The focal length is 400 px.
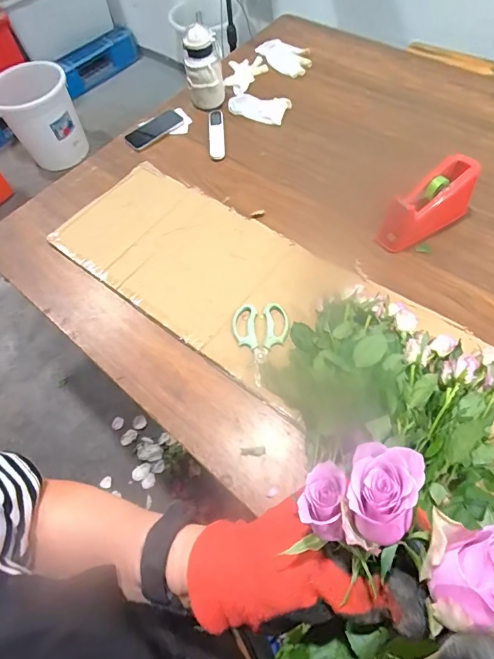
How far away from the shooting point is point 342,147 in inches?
42.02

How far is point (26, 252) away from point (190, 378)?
49.2 centimetres

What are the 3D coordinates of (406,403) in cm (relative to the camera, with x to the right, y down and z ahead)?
(22.6, 10.5, 56.6)

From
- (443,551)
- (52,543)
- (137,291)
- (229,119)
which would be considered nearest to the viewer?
(443,551)

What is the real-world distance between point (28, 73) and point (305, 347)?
257.8 cm

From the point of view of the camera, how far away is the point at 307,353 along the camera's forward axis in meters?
0.668

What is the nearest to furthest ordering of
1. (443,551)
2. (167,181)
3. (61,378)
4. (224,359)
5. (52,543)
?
(443,551) → (52,543) → (224,359) → (167,181) → (61,378)

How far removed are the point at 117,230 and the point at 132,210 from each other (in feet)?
0.220

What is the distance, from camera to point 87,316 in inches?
30.90

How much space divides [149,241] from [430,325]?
1.954 feet

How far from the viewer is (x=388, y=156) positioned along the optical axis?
1014 millimetres

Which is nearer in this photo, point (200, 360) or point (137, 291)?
point (200, 360)

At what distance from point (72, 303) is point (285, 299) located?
0.424 m

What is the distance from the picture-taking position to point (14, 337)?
1634 mm

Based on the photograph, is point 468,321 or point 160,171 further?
point 160,171

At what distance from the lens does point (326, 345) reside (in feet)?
2.136

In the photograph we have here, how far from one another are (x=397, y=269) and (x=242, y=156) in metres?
0.503

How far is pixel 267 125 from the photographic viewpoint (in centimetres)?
110.4

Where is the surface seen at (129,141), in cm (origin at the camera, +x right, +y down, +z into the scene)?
(-32.5, -51.7, 109.6)

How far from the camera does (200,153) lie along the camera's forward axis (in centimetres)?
106.6

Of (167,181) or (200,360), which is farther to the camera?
(167,181)

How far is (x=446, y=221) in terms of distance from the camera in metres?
0.839

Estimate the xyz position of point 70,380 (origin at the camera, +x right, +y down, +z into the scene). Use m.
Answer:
(-0.655, 0.191, 1.478)
